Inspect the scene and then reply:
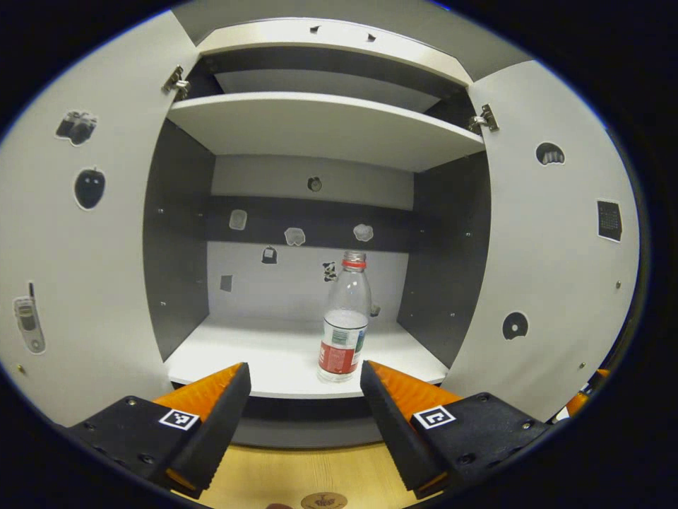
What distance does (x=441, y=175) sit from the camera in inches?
16.83

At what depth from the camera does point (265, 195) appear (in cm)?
47.4

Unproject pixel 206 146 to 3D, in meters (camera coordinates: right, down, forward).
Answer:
(-0.270, -0.266, 0.368)

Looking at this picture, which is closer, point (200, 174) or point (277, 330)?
point (200, 174)

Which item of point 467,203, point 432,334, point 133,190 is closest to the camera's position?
point 133,190

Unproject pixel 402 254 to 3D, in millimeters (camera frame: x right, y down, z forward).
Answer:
(163, 1, 556)

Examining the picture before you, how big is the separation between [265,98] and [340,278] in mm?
292

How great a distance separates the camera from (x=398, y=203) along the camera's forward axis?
1.783 ft

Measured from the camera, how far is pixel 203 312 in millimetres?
429

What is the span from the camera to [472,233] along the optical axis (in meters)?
0.333

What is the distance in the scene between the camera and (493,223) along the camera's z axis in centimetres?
27.5

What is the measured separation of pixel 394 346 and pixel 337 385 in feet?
0.611

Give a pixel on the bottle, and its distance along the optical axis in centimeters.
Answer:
(345,318), 26.5 centimeters

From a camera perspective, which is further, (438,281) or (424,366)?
(438,281)

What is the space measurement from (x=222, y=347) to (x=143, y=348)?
0.183m

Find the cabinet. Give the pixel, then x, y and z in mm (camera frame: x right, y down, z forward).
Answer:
(313,127), at (-35, -244, 325)

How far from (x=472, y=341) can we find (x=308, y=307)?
14.54 inches

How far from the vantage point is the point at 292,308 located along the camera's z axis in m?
0.513

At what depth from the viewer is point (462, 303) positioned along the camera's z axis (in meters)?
0.338
